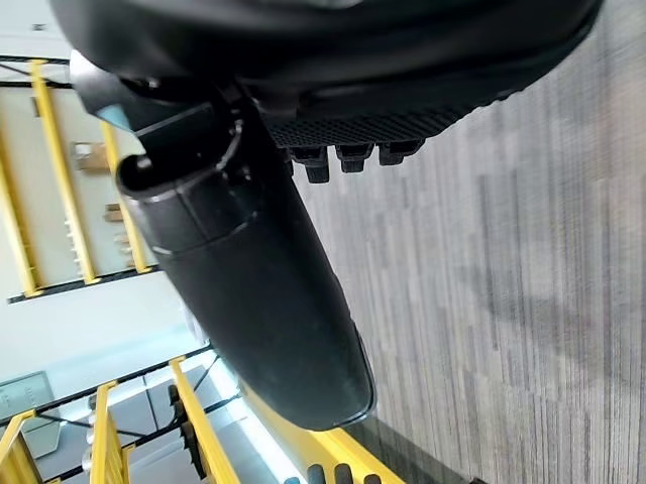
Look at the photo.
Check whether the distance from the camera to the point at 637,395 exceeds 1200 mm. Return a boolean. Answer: false
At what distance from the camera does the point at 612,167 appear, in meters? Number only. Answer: 0.472
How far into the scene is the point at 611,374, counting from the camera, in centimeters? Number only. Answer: 52.1
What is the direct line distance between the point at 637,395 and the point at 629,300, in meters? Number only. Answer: 0.164
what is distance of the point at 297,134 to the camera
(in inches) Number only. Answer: 3.3
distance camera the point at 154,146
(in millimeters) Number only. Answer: 61
